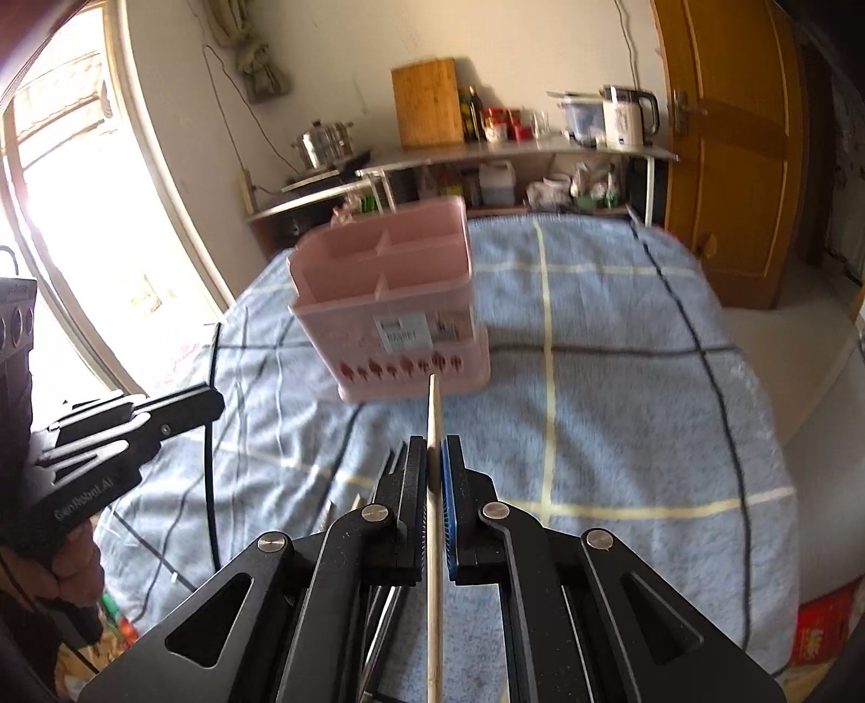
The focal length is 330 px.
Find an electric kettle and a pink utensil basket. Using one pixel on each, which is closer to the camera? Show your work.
Electric kettle: pixel (623, 115), depth ≈ 72.2 cm
Pink utensil basket: pixel (383, 303), depth ≈ 23.3 cm
Comparison: 23.3 < 72.2
Closer to the camera: pink utensil basket
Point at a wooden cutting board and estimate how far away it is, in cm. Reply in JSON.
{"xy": [425, 88], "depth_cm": 112.0}
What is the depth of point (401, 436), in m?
0.271
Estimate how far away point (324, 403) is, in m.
0.313
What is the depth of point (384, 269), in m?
0.260
